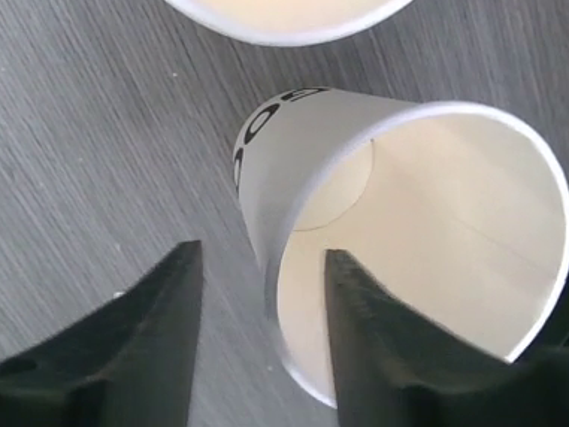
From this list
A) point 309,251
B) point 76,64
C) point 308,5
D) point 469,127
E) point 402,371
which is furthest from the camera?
point 309,251

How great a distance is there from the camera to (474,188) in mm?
186

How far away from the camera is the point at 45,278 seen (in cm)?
23.7

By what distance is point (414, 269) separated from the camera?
0.207 meters

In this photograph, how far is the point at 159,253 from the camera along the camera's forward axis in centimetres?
24.7

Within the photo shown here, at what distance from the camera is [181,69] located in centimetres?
22.2

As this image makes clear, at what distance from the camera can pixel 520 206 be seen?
168 mm

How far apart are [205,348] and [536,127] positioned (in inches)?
7.36

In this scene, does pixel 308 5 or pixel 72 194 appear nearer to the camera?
pixel 308 5

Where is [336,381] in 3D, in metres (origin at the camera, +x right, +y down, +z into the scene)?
(0.010, 0.033, 0.118)

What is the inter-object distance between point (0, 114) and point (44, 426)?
0.622ft

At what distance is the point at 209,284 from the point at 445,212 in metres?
0.109

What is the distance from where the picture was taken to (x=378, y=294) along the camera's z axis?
4.22 inches

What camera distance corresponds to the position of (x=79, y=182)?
227 mm

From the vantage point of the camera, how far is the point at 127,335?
0.087 metres

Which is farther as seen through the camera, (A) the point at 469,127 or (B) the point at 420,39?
(B) the point at 420,39

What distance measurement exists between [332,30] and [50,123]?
0.135 metres

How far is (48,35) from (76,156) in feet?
0.150

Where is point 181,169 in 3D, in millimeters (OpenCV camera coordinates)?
(-42, -18, 236)

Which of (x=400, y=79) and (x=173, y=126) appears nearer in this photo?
(x=173, y=126)

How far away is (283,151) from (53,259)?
12.1cm

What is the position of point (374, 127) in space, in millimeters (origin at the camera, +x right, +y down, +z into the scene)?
(20, -19, 131)

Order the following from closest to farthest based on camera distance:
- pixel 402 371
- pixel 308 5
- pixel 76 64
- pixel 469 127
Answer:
pixel 402 371, pixel 308 5, pixel 469 127, pixel 76 64
